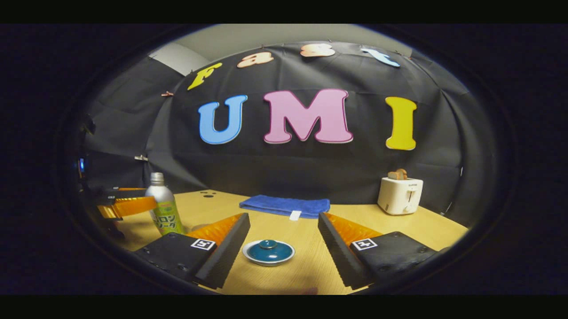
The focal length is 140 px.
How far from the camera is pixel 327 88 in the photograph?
1.445 ft

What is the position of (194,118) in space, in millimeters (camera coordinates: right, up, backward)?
(-527, 347, -582)

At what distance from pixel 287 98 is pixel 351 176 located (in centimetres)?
45.9

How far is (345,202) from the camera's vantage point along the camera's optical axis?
1.764 feet

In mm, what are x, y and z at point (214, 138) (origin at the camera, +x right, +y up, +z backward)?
(-373, 190, -629)

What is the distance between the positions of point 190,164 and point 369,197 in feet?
3.182

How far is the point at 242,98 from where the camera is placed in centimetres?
54.1

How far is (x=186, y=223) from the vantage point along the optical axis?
0.302 m

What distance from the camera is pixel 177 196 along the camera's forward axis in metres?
0.552

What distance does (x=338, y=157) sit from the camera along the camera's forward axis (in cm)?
50.5

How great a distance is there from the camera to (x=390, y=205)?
32.5 centimetres

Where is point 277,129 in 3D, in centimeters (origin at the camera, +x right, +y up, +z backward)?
(-2.8, 19.7, -54.4)

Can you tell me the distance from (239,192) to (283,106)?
1.732ft

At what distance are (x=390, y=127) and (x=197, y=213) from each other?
0.873 metres

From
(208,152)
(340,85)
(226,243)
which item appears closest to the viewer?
(226,243)

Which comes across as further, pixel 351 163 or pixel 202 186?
pixel 202 186

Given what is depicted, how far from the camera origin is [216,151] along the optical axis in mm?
652

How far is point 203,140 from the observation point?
0.646 metres

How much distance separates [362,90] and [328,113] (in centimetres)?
23.3

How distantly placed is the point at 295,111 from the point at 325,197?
43.7 cm

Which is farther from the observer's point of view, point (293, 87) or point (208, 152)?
point (208, 152)

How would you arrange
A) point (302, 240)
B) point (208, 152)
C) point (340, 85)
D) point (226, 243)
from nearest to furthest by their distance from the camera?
point (226, 243)
point (302, 240)
point (340, 85)
point (208, 152)

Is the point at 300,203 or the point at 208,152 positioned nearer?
the point at 300,203
